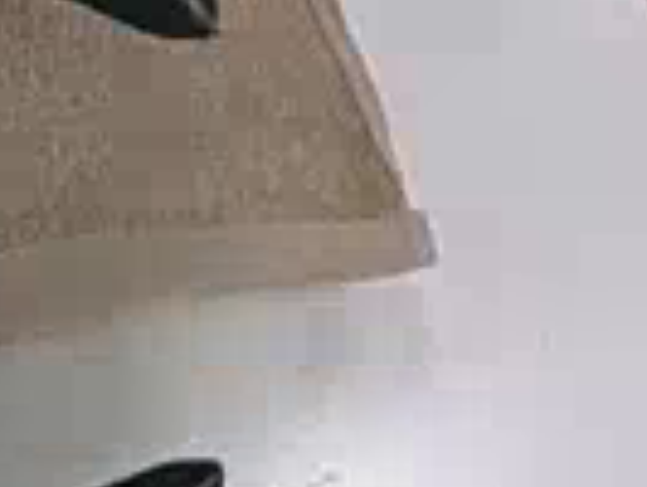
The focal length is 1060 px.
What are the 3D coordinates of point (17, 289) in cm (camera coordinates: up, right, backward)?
(-1.0, -6.0, -24.1)

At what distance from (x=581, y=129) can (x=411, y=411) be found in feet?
0.534

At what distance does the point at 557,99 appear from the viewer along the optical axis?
1.387 ft

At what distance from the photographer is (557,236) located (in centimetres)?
39.6

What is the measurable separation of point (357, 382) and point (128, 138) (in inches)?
3.69

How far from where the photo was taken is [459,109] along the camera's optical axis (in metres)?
0.383

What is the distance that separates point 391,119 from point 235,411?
119 millimetres

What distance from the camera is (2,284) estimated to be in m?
0.240

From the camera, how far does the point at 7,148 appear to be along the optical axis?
0.263m

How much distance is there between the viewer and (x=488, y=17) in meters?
0.411

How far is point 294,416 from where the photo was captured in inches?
11.82

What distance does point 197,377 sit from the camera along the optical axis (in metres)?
0.286

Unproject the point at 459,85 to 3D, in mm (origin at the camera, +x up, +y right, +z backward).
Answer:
(58, 50, -387)

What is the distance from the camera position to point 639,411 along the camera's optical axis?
39.3cm

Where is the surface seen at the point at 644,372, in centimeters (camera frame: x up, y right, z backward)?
(-5.2, 12.5, -40.4)

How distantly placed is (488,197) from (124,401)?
0.158 m
